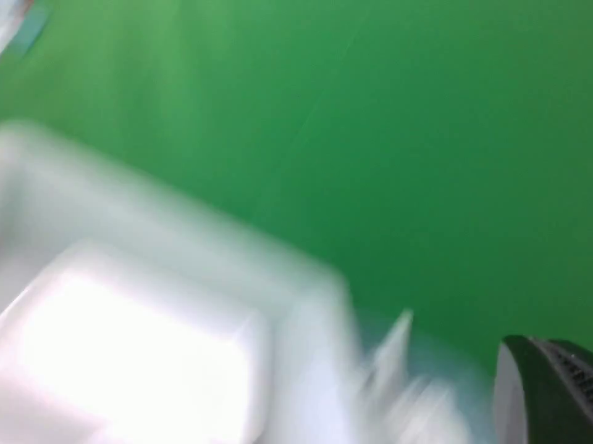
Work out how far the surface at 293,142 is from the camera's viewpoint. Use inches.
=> Depth: 25.7 inches.
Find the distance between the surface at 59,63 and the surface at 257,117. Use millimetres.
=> About 217 millimetres.
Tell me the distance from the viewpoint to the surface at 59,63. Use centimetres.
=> Somewhere near 62.5 centimetres.
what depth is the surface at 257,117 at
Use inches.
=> I'd estimate 25.4 inches.
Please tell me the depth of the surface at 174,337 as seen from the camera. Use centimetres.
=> Estimated at 59.8 centimetres.
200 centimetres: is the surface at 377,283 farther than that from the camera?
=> Nope
